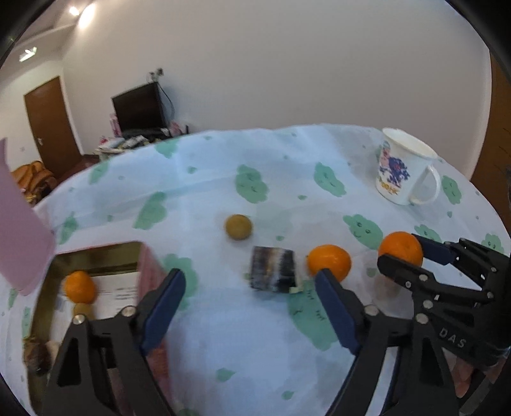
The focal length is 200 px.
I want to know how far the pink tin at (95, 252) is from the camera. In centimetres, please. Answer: It's roughly 15.0 centimetres from the lens.
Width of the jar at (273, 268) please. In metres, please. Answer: The jar at (273, 268): about 0.035 metres.
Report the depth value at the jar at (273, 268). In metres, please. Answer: I'd estimate 0.141 metres.
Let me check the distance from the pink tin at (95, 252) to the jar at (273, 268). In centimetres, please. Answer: Approximately 17.4 centimetres.
